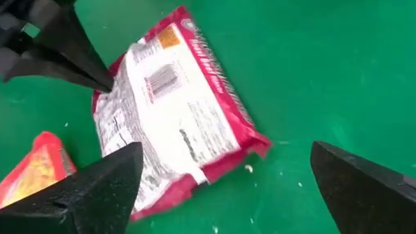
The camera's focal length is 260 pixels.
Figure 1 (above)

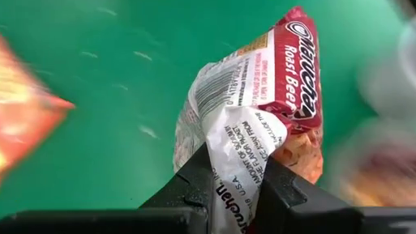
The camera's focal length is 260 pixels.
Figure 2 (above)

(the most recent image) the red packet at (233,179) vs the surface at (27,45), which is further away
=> surface at (27,45)
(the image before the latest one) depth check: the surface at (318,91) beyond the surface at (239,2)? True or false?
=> False.
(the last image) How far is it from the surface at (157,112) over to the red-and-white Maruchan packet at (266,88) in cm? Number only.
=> 21.7
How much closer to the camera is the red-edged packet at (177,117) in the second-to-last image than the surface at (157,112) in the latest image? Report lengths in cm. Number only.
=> 12.8
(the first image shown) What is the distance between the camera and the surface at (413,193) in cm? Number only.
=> 6.5
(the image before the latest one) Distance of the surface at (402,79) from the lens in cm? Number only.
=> 15.5
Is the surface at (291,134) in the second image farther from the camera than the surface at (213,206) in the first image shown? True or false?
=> False.
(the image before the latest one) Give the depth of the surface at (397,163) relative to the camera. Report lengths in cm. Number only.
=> 14.3
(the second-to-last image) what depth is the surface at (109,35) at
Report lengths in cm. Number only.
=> 27.8
